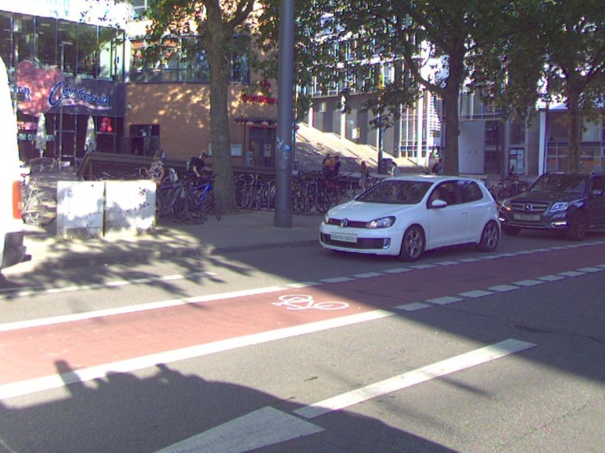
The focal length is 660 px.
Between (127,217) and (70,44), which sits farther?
(70,44)

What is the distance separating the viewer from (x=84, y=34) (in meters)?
46.7

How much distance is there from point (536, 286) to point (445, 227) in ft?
10.5

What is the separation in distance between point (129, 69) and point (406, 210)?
37.5 metres

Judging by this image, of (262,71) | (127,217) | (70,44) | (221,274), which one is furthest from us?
(70,44)

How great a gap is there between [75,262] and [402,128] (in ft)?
224

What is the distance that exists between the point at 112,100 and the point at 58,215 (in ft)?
114

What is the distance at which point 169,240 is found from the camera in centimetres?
1188

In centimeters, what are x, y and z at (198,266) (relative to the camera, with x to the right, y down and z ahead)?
(-159, 59, 992)

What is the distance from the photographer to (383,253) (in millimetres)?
12008

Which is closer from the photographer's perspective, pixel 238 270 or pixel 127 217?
pixel 238 270

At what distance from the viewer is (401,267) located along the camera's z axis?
10495 mm

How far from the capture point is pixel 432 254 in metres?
12.3

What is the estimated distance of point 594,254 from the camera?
41.9 feet

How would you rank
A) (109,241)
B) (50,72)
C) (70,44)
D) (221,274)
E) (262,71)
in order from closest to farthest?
1. (221,274)
2. (109,241)
3. (262,71)
4. (50,72)
5. (70,44)

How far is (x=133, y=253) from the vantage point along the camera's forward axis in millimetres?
10632

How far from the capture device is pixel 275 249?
1225 cm

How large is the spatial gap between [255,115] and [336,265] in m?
34.1

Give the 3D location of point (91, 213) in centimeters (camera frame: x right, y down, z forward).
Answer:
(-392, -22, 1185)

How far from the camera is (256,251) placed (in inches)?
474

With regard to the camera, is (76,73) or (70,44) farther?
(70,44)

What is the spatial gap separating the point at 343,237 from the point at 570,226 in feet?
22.7

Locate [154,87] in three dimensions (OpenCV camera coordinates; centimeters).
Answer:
(-1025, -921, 4406)
